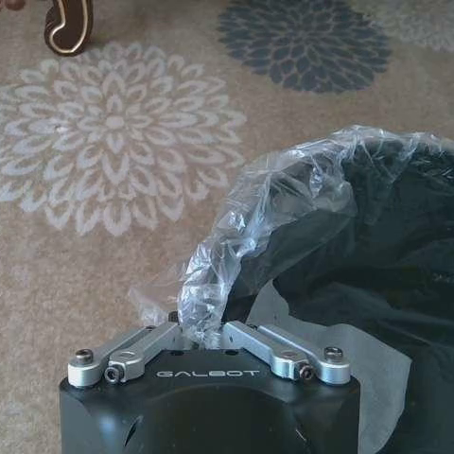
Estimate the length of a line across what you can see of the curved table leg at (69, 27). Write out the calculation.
Real span ≈ 8.2 cm
Opposite edges: (45, 27), (91, 27)
Apparent span = 91 − 45 = 46 px
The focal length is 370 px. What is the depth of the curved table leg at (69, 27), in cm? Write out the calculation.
Distance from the camera = focal length × real span / apparent span = 370 × 8.2 / 46 = 66.0 cm
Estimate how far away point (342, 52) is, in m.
0.775
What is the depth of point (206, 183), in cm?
58.0
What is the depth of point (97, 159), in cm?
59.2
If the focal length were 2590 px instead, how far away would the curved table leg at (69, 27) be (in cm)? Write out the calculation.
Distance from the camera = focal length × real span / apparent span = 2590 × 8.2 / 46 = 461.7 cm
